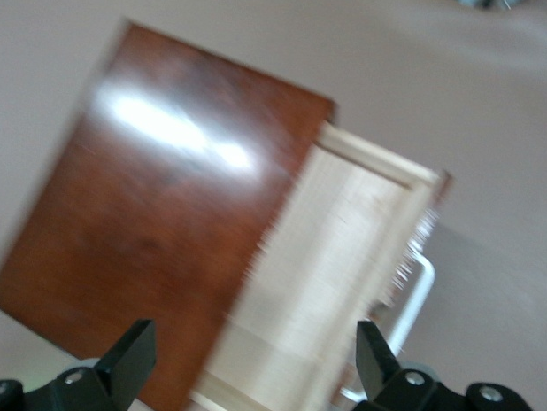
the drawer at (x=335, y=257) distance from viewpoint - 15.7 inches
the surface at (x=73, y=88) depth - 25.1 inches
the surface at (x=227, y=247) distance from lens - 12.8 inches
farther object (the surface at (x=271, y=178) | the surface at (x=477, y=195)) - The surface at (x=477, y=195)
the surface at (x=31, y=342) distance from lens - 22.9 inches
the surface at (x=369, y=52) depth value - 21.6 inches
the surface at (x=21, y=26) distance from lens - 26.6 inches
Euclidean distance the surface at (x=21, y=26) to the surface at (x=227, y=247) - 27.2 inches
